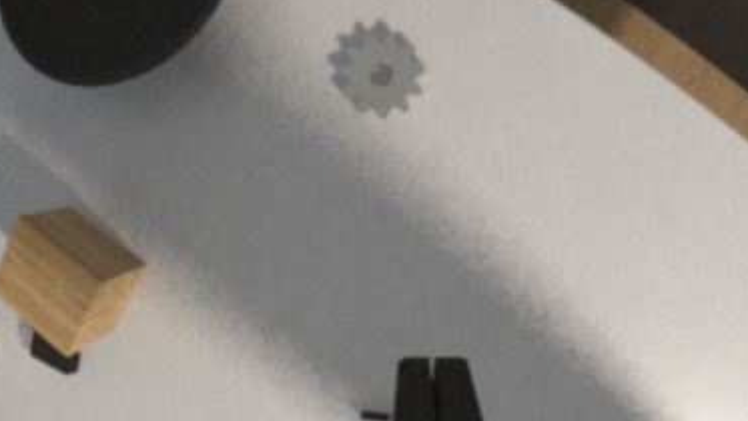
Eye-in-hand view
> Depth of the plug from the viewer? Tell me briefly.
The plug appears at a camera distance of 32.1 centimeters.
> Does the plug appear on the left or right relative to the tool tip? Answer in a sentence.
In this image, the plug sits on the gripper's left.
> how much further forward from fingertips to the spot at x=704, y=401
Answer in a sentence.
The gripper's remaining advance to be level with the spot at x=704, y=401 is 8.7 centimeters.
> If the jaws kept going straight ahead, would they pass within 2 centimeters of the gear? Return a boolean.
False
